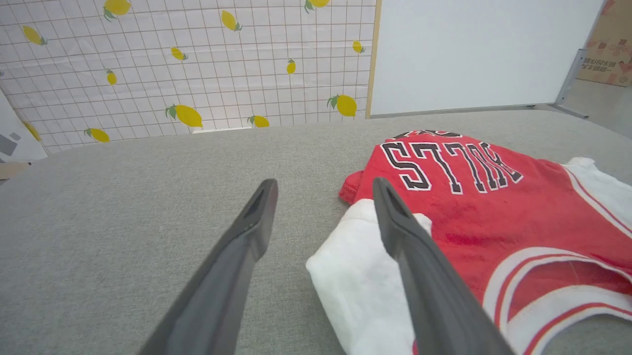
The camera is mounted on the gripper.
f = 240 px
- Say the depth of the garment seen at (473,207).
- 203 mm.
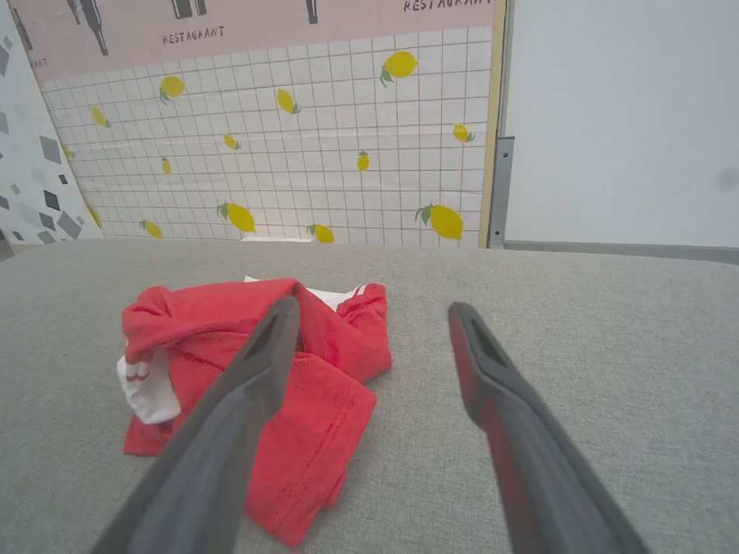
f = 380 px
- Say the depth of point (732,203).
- 938 mm.
